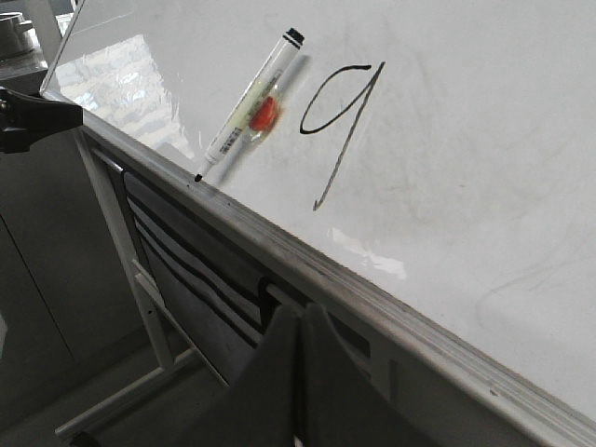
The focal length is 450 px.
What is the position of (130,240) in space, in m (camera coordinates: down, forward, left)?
(0.060, 1.017, 0.380)

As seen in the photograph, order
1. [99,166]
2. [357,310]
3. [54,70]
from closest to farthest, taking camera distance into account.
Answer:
[357,310] < [54,70] < [99,166]

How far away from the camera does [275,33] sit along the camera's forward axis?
1.251 ft

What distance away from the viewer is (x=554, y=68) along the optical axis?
22.4cm

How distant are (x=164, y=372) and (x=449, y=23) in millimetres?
1241

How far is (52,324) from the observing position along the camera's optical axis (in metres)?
1.179

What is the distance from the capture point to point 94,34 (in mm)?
690

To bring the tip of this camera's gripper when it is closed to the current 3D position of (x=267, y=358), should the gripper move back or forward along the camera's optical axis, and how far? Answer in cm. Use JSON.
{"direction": "back", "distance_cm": 3.2}

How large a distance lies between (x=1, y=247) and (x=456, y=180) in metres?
1.103

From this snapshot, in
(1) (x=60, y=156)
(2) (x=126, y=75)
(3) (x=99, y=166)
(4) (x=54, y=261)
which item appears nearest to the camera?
(2) (x=126, y=75)

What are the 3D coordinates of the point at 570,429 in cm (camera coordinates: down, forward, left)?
(8.5, 18.1, -10.6)

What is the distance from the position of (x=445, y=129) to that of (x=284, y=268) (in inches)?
5.24

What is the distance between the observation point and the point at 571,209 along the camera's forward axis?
7.99 inches

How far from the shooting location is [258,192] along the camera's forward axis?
344 millimetres

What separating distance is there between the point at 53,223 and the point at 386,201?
3.383 feet

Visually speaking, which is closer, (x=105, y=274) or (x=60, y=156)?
(x=60, y=156)

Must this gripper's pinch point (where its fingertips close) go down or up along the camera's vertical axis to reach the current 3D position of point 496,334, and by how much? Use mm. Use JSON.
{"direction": "down", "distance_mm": 23}

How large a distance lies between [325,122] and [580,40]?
0.502ft

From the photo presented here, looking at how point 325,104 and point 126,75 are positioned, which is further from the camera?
point 126,75

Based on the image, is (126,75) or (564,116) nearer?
(564,116)

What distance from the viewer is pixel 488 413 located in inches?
7.88

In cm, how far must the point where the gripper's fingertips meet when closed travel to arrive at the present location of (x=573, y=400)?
13.5

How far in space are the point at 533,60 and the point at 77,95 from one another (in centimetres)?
64.3

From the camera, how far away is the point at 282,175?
33.0 centimetres

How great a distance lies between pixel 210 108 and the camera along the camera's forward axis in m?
0.419

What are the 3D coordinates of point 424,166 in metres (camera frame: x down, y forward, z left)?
(-0.027, 0.257, -0.069)

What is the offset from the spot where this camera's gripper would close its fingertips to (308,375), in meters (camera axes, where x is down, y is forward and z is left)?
(-0.003, -0.037, -0.001)
